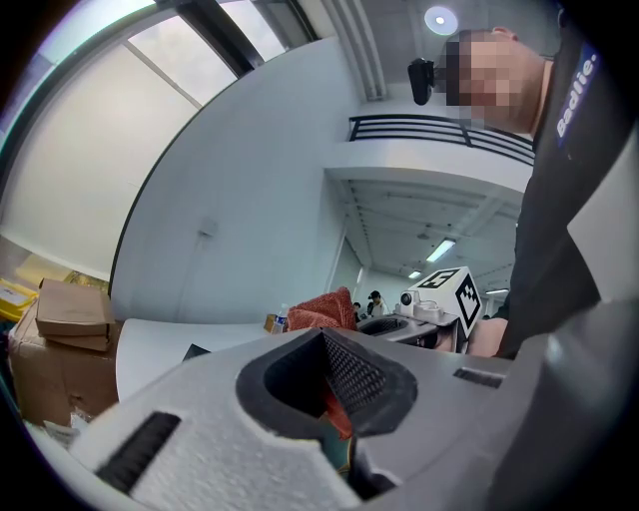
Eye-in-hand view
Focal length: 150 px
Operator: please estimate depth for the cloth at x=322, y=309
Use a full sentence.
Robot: The z-distance from the camera to the cloth at x=322, y=309 is 153mm.
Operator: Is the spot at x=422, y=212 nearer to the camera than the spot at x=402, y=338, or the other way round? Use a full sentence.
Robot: Comparing the spot at x=402, y=338 and the spot at x=422, y=212, the smaller distance from the camera belongs to the spot at x=402, y=338.
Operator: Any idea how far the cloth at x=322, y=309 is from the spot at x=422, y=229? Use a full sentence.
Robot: The straight-line distance between the cloth at x=322, y=309 and the spot at x=422, y=229 is 2957mm.
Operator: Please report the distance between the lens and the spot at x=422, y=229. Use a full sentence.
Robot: The spot at x=422, y=229 lies at roughly 2389mm from the camera.
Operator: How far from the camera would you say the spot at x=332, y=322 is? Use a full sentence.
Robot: The spot at x=332, y=322 is at a depth of 142mm.
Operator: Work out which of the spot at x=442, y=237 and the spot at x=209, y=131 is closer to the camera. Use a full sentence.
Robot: In the comparison between the spot at x=442, y=237 and the spot at x=209, y=131, the closer to the camera is the spot at x=209, y=131.
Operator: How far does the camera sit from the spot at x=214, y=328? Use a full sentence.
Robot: The z-distance from the camera to the spot at x=214, y=328 is 627mm.
